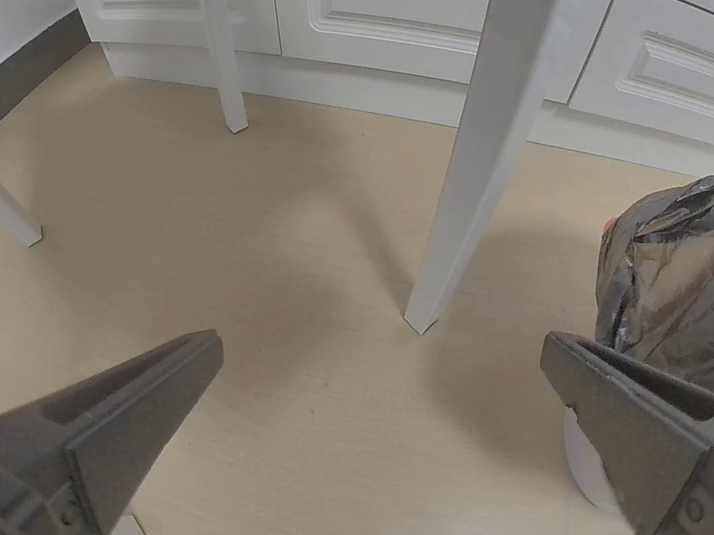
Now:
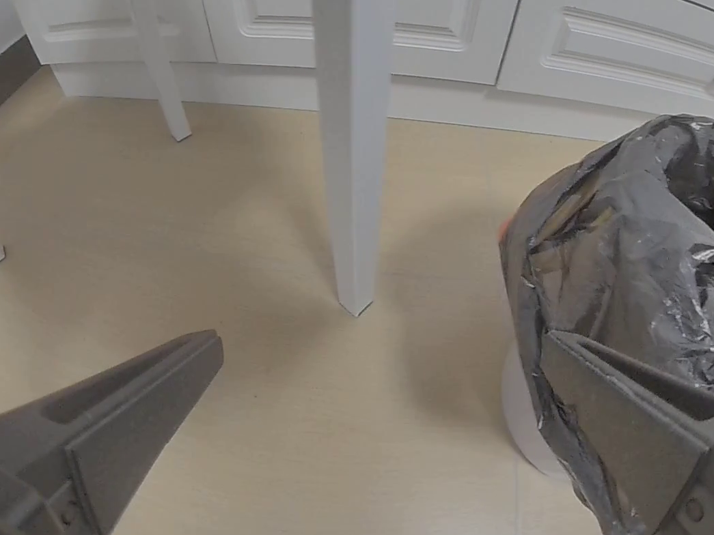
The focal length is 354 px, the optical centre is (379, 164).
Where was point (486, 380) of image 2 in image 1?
[546, 407]
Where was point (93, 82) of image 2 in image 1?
[146, 64]
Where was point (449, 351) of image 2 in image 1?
[512, 375]
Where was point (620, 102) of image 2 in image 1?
[686, 131]
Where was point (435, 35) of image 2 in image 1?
hidden
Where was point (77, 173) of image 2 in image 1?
[124, 157]
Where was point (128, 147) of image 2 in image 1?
[180, 134]
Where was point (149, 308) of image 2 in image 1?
[199, 308]
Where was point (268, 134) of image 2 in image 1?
[328, 133]
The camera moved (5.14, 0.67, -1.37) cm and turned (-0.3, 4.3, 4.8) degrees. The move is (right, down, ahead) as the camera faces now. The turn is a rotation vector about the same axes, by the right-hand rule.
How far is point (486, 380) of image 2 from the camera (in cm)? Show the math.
Same point in image 1: (546, 407)
Lens distortion: too large to triangulate
Estimated depth: about 29.4 cm
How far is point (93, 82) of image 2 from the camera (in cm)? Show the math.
Same point in image 1: (146, 64)
Lens distortion: too large to triangulate
Estimated depth: about 54.0 cm
